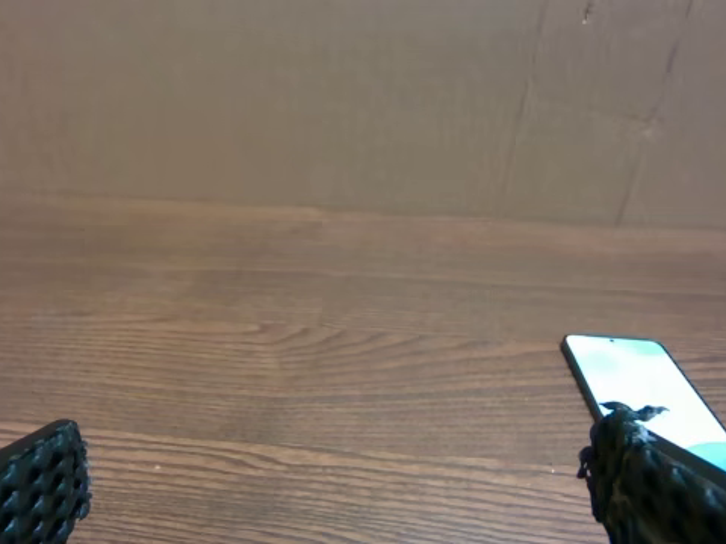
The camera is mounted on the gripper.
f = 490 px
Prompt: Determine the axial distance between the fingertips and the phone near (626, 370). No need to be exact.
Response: about 0.21 meters

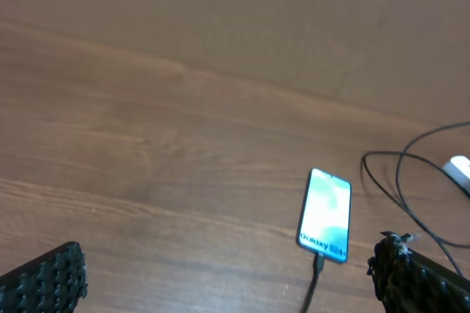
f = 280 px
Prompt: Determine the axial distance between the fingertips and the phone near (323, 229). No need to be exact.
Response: about 0.27 meters

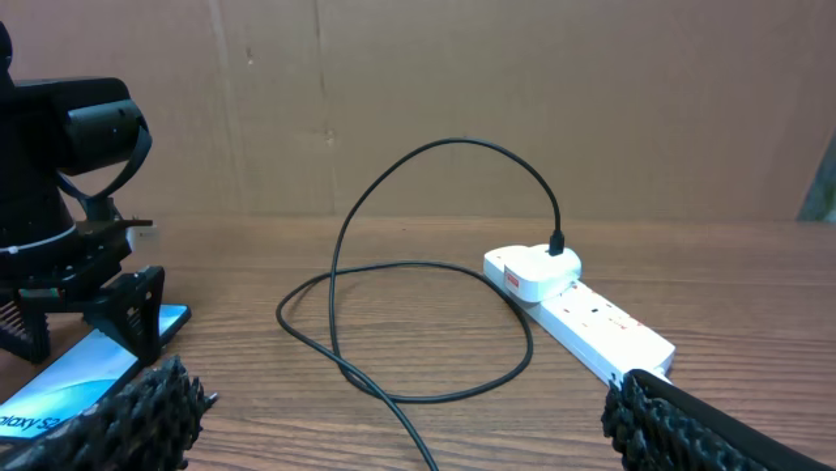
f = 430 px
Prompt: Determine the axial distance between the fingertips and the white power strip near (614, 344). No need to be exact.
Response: about 0.20 meters

